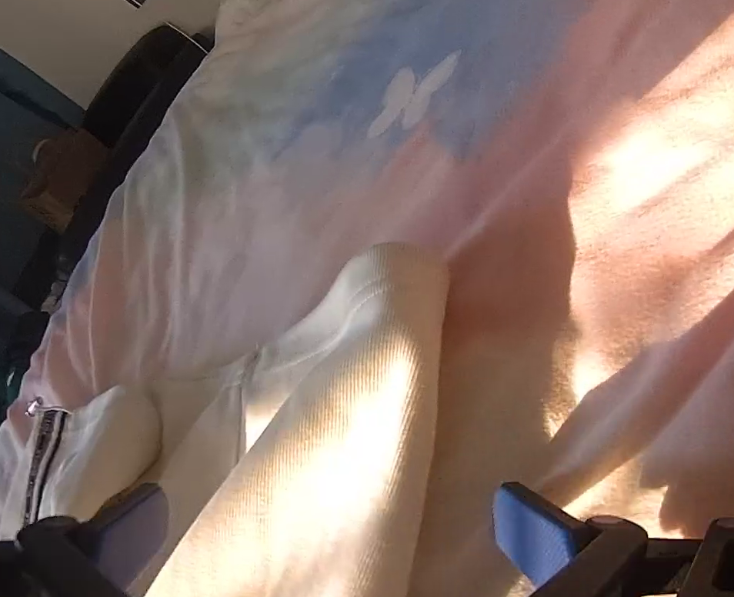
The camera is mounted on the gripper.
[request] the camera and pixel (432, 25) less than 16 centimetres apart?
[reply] Nope
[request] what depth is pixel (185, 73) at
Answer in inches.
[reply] Pixel (185, 73) is at a depth of 49.0 inches.
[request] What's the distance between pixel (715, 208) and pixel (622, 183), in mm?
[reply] The distance of pixel (715, 208) from pixel (622, 183) is about 39 millimetres.
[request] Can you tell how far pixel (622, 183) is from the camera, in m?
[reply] Along the camera's viewing axis, pixel (622, 183) is 0.181 metres out.
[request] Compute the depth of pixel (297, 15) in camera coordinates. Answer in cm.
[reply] The depth of pixel (297, 15) is 59.5 centimetres.
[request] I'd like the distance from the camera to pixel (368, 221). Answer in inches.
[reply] Measured from the camera, pixel (368, 221) is 11.2 inches away.
